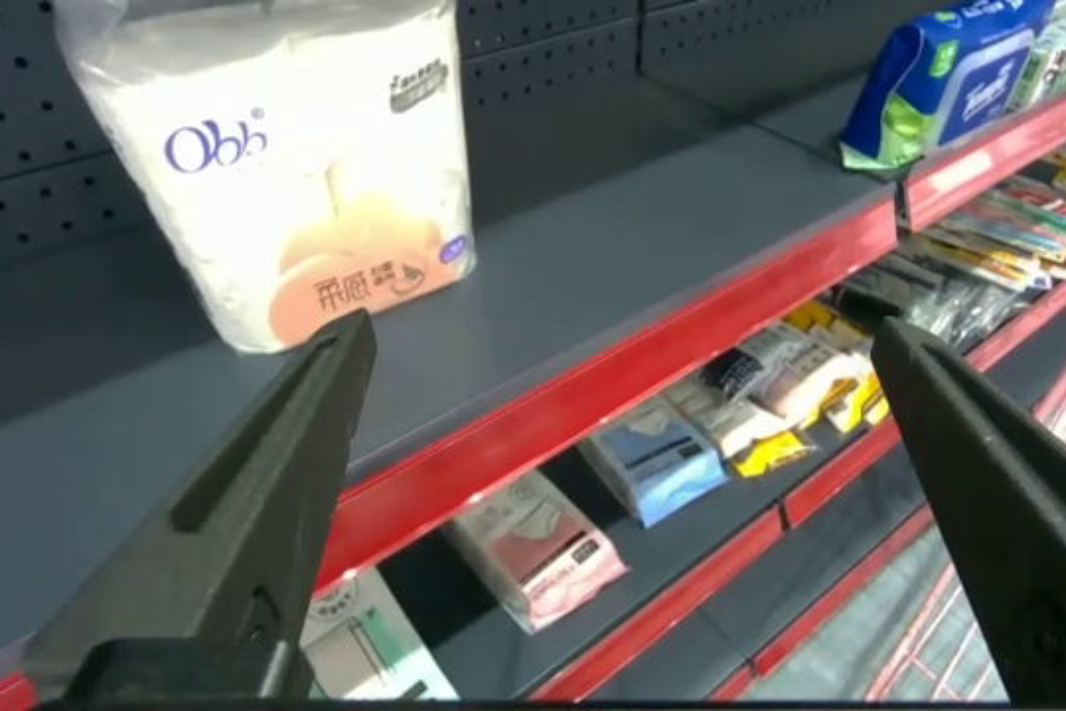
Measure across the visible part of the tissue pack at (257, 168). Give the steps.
Real size ≈ 15.5 cm
Edges: (133, 179), (465, 152)
Size in pixels = √((465 - 133)² + (179 - 152)²) = 333 px
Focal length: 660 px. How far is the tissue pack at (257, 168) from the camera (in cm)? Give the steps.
Depth = focal length · real size / size in pixels = 660 · 15.5 / 333 = 30.7 cm
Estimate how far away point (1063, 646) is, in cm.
8.4
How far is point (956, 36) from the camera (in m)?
0.442
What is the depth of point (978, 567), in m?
0.103
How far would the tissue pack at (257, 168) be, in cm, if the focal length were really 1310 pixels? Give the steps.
Depth = focal length · real size / size in pixels = 1310 · 15.5 / 333 = 61.0 cm
